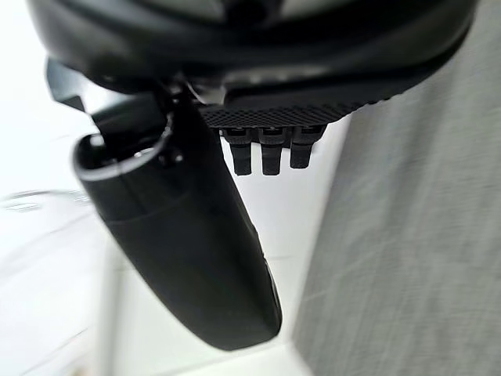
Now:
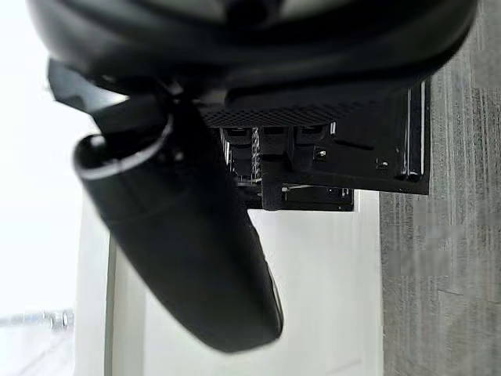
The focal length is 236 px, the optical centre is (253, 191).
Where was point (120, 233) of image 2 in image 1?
on the gripper
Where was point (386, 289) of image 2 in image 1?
[324, 216]
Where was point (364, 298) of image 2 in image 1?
[305, 219]
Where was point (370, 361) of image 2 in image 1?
[301, 261]
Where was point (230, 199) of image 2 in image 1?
on the gripper
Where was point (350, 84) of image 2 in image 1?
on the gripper
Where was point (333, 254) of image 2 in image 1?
[286, 183]
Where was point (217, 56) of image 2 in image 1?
on the gripper
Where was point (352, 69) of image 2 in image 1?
on the gripper
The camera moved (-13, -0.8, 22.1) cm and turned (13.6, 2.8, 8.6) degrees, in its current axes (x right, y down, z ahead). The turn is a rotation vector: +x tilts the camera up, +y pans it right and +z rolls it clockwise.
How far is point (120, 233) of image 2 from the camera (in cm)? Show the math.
Same point in image 1: it moves with the camera, so can't triangulate
Estimated depth ≈ 4.9 cm
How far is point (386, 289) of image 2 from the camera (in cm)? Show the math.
Same point in image 1: (324, 216)
Lens distortion: small
With the camera's turn undone = (324, 216) rotated by (-13.6, -2.8, -8.6) degrees = (322, 263)
Shift in x = 322 - 386 = -64 px
Pixels from centre = 322 - 253 = 69 px
Depth = (focal length · move right - pixels from centre · move ahead) / shift = (236 · (-13) - 69 · 22.1) / (-64) = (-3068 - 1524.9) / (-64) = -4592.9 / (-64) = 71.8 cm
